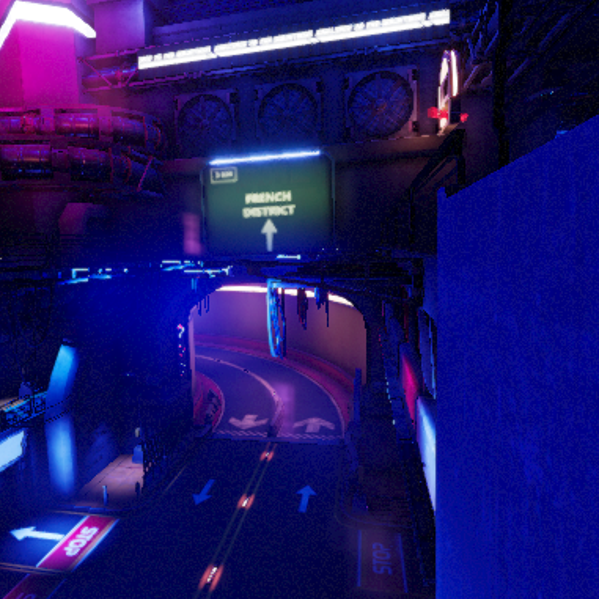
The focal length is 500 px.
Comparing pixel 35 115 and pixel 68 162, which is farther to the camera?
pixel 35 115

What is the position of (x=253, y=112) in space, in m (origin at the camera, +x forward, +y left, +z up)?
(31.40, 3.02, 11.61)

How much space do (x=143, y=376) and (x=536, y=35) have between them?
27.3 m

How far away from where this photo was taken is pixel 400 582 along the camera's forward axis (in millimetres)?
20424

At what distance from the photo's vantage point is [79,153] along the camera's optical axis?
73.2 ft

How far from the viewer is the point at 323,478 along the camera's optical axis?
2933 cm

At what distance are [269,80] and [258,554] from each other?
26.8m

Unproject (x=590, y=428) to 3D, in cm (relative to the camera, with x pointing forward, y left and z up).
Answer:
(154, -80, -37)

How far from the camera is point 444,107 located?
2793 cm

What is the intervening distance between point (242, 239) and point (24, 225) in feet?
46.1

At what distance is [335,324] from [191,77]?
27.8 metres

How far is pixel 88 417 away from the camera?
28086 millimetres

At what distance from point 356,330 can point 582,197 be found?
44.0 meters

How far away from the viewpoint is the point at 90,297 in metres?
21.7

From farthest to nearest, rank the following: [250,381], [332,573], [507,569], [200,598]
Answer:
[250,381] > [332,573] > [200,598] > [507,569]

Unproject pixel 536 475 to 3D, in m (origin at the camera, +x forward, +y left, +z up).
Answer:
(2.00, -0.87, -0.66)

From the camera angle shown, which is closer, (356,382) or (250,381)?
(356,382)

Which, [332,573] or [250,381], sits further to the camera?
[250,381]

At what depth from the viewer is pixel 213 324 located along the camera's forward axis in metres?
71.7

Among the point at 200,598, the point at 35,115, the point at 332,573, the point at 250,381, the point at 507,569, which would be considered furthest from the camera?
the point at 250,381

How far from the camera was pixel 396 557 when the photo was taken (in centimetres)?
2206

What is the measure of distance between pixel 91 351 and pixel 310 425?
17.4 m

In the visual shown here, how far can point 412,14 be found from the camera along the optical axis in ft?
92.9
